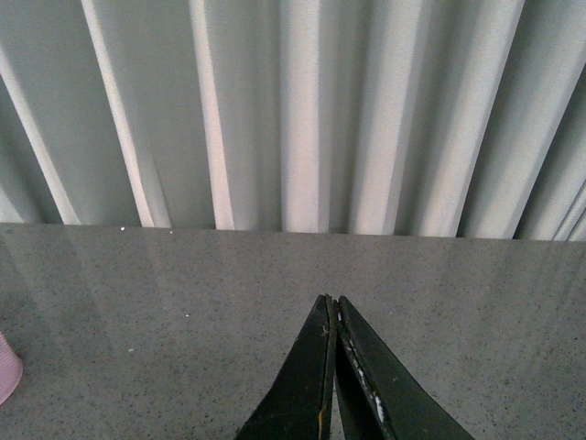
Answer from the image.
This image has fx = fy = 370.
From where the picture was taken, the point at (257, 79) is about 49.9cm away.
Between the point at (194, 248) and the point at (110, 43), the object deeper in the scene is the point at (194, 248).
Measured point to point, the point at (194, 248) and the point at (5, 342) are 25.4cm apart.
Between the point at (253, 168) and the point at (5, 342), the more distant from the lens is the point at (253, 168).
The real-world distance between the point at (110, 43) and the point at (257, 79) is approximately 18.4cm.
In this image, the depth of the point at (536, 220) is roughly 57.2cm.
